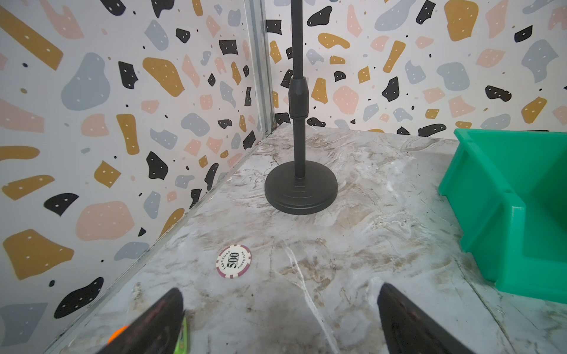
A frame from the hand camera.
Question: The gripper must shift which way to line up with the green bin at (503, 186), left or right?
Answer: Right.

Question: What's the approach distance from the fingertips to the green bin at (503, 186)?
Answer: 10.1 cm.

